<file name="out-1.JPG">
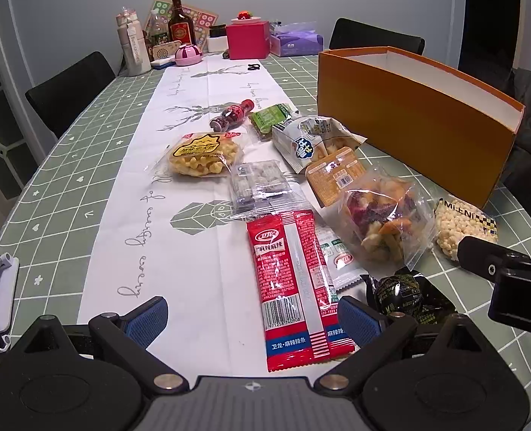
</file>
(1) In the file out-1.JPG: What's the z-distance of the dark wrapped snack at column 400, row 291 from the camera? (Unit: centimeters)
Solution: 19.0 cm
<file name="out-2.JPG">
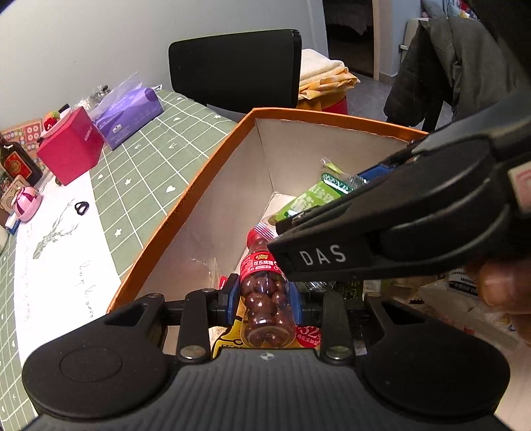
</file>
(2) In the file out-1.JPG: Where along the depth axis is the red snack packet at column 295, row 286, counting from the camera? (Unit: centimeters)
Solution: 21.1 cm
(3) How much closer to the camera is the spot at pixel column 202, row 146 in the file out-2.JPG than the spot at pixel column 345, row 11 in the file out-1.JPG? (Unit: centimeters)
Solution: 57.6 cm
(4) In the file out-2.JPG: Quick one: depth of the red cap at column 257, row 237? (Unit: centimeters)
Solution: 17.1 cm
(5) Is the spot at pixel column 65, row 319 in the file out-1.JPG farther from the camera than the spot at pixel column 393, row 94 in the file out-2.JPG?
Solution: No
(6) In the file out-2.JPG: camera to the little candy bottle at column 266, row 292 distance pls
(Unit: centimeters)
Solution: 13.1 cm
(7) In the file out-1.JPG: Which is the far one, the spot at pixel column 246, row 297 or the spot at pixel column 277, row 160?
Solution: The spot at pixel column 277, row 160
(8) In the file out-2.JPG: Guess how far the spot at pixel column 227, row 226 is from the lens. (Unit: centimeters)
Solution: 20.5 cm
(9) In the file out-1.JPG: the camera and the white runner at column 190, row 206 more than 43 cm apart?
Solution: No
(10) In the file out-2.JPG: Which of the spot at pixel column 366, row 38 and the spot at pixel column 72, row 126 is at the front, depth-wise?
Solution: The spot at pixel column 72, row 126
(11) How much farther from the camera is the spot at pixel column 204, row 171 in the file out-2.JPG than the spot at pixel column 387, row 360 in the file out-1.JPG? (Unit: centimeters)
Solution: 9.7 cm
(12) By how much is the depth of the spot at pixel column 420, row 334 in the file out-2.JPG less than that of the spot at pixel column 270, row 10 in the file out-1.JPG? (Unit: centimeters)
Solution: 86.8 cm
